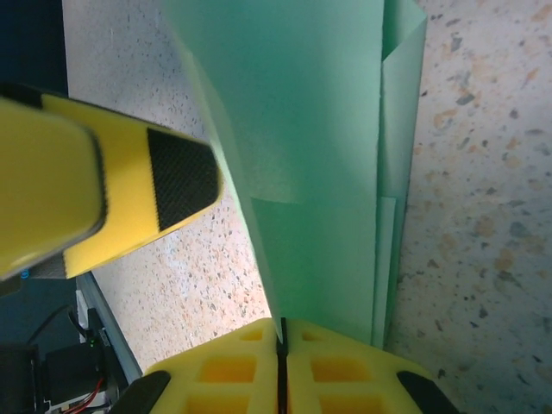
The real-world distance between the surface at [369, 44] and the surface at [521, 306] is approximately 6 cm.
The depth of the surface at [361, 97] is 8 cm.
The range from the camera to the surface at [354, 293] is 9 cm.
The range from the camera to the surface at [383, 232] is 8 cm.
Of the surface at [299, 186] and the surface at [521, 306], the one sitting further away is the surface at [299, 186].
